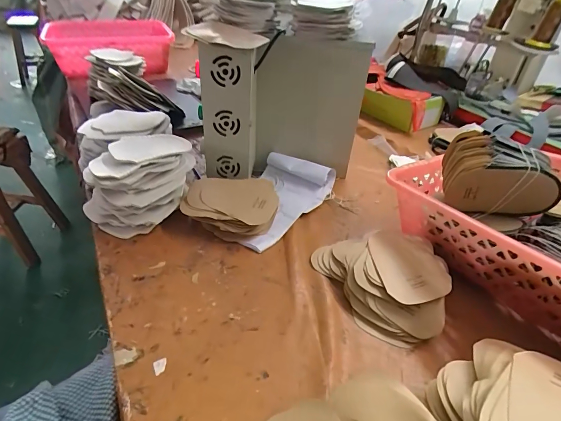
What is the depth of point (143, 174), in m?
0.59
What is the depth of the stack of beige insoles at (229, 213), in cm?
62.5
